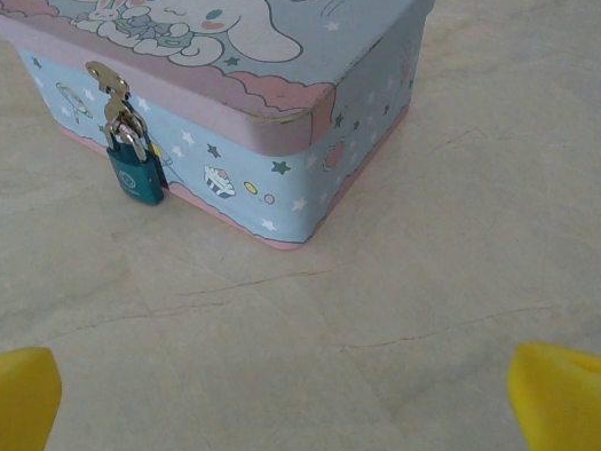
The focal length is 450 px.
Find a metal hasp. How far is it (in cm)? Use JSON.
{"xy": [113, 94], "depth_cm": 18.4}
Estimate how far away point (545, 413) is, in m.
0.082
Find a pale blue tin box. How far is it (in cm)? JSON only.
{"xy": [292, 95], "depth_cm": 14.8}
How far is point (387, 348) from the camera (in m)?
0.166
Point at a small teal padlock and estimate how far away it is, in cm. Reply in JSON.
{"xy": [135, 173], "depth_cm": 20.5}
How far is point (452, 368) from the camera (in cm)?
15.9
